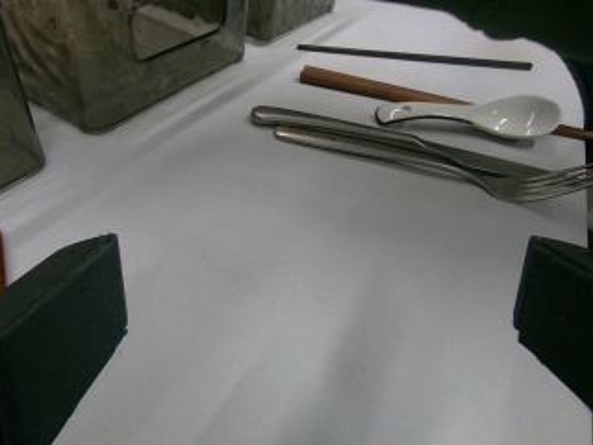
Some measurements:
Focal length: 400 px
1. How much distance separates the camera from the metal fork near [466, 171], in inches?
10.0 in
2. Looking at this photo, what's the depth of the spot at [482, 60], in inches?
16.0 in
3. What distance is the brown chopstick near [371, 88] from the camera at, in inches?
12.3 in
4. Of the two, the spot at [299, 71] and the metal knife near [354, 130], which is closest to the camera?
the metal knife near [354, 130]
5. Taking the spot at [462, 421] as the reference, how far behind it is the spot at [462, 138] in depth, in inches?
5.6 in
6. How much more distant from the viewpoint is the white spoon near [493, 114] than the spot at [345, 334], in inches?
5.1 in
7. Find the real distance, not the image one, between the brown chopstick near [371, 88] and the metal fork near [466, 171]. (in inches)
4.1 in
